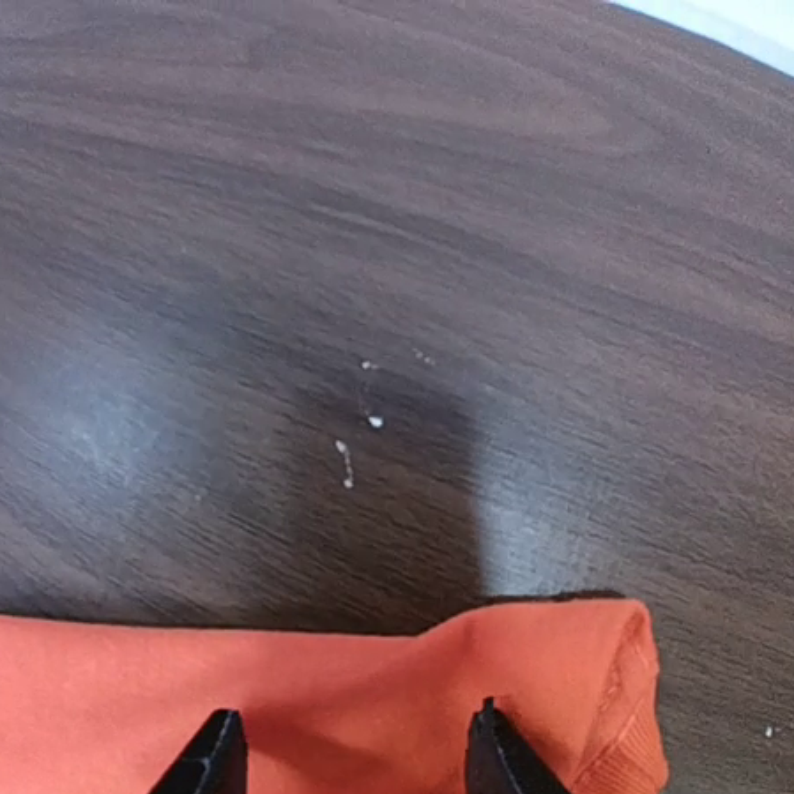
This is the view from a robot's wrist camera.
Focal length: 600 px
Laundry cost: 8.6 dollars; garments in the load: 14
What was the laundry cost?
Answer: The laundry cost was 8.6 dollars.
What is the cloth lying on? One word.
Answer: Table
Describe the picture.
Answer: A gripper's two dark tips are over an orange piece of cloth lying on a dark brown wood-grain surface with a few white marks.
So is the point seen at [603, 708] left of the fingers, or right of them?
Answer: right
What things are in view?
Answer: An orange piece of fabric, two dark gripper tips, and a dark wood-grain surface with small white specks.
